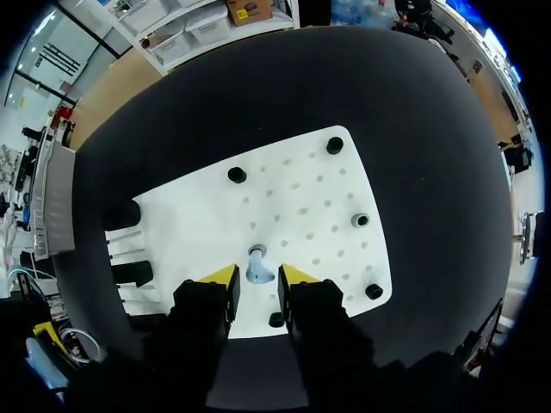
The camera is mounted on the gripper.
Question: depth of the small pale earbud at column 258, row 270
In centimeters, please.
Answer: Looks like 10.2 cm.

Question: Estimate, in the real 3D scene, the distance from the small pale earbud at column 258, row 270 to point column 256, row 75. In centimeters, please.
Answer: Straight line: 18.6 cm.

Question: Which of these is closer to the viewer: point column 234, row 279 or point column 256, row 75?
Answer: Should be point column 234, row 279.

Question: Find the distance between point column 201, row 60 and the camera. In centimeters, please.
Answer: That's 18.2 cm.

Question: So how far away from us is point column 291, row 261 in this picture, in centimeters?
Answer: 13.2 cm.

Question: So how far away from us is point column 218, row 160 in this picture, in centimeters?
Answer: Roughly 15.7 cm from the viewpoint.

